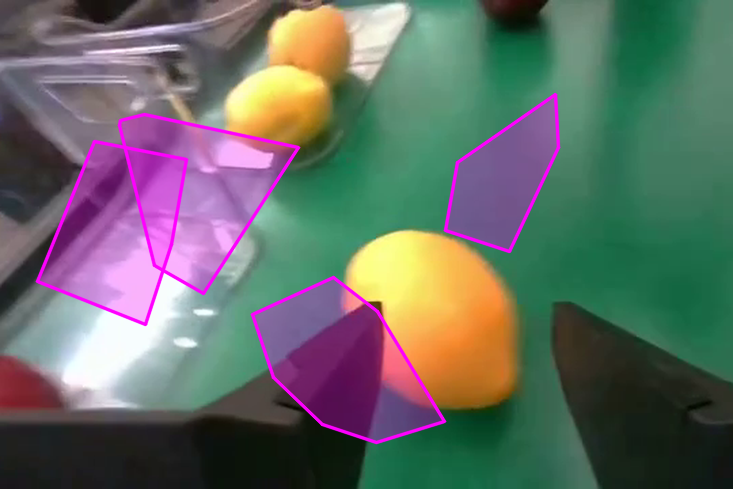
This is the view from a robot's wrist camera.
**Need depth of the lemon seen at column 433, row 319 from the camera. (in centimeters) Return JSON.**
{"value_cm": 14.5}

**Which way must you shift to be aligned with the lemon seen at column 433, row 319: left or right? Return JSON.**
{"value": "left"}

